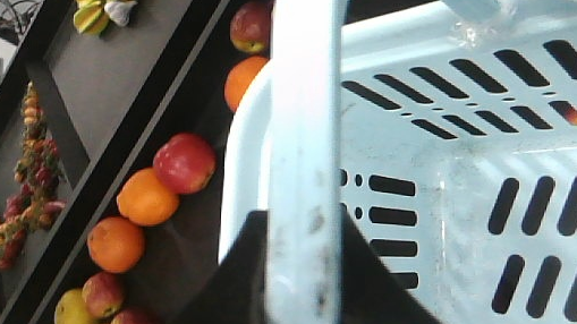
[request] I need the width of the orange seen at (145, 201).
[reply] About 0.079 metres, judging by the image.
